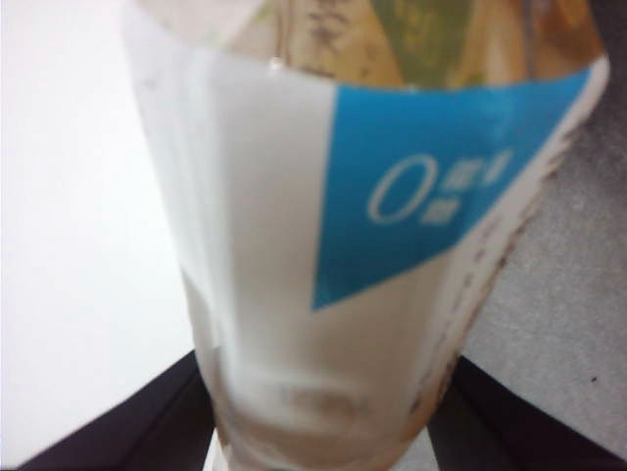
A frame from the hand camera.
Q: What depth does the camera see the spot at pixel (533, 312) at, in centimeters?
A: Close to 29.7cm.
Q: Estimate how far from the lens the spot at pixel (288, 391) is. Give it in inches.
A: Roughly 2.7in from the viewpoint.
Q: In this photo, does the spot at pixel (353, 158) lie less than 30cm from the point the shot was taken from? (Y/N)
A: Y.
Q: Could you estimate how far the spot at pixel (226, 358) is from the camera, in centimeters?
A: 10.8cm, roughly.
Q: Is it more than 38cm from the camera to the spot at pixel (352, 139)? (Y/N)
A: N.
